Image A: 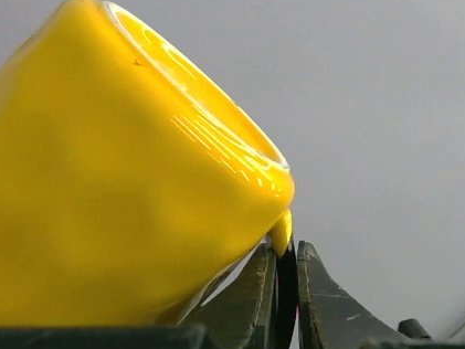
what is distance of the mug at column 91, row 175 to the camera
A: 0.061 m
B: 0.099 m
B
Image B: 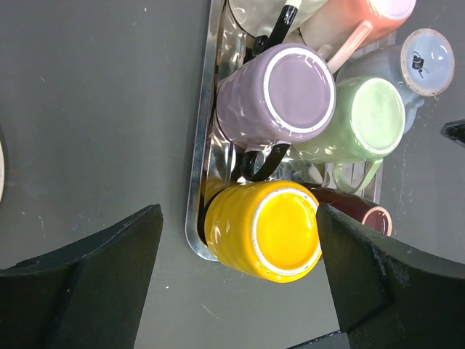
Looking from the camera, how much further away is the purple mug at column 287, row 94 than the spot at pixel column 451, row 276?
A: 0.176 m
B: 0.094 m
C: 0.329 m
A
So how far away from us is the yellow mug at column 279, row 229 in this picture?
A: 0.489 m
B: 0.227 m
B
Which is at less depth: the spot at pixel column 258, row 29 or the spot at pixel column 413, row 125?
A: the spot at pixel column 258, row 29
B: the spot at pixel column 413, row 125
A
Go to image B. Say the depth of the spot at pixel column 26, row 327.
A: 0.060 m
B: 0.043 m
A
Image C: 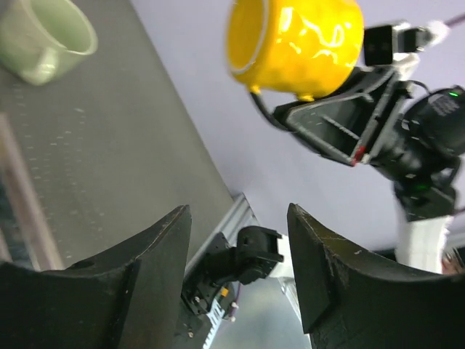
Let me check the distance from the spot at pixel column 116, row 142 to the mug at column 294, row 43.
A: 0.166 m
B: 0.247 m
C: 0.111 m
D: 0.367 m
D
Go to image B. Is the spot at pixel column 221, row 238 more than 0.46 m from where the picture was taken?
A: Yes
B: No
B
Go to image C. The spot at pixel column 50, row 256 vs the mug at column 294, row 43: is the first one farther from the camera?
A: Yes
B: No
A
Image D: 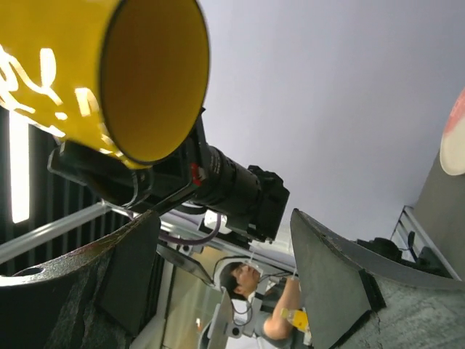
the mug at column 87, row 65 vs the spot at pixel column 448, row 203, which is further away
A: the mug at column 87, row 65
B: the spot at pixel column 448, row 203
B
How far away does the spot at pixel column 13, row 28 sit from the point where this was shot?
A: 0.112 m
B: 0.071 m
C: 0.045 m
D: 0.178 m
A
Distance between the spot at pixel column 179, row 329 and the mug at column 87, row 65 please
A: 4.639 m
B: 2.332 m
A
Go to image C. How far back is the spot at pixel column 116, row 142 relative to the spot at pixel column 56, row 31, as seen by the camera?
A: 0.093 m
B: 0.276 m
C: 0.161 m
A
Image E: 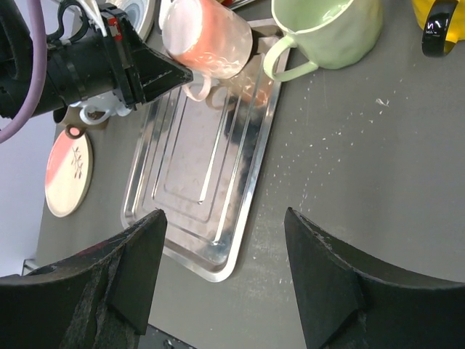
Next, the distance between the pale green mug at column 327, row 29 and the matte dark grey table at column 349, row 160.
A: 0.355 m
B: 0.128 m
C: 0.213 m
B
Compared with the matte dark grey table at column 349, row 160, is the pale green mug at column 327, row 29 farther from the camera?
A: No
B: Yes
A
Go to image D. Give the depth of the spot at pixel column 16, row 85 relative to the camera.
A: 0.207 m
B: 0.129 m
B
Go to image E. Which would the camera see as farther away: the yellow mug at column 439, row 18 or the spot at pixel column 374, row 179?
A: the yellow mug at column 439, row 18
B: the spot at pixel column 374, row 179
B
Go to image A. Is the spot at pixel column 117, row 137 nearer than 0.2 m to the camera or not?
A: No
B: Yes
B
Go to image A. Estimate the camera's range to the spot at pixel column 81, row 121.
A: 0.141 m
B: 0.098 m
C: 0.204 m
B
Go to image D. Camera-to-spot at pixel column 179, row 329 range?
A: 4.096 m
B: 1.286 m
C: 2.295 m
A
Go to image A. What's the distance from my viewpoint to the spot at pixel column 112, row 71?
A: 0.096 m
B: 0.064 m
A
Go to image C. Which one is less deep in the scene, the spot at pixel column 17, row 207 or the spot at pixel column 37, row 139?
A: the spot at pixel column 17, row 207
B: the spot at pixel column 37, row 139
A
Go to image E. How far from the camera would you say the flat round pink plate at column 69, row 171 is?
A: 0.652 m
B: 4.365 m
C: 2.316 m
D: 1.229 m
A
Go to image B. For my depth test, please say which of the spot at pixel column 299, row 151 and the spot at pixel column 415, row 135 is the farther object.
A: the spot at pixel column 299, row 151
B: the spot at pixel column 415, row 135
B
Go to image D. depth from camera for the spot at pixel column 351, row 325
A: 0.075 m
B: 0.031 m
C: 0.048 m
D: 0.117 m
A
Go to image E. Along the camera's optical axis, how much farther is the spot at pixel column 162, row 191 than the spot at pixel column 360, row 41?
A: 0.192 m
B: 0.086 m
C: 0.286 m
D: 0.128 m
A
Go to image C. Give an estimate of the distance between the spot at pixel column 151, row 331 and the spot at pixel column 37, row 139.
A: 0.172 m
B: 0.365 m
B
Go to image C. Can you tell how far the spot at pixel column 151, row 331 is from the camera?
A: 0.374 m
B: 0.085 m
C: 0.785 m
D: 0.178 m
B
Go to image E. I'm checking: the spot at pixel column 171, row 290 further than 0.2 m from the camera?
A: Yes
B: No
A
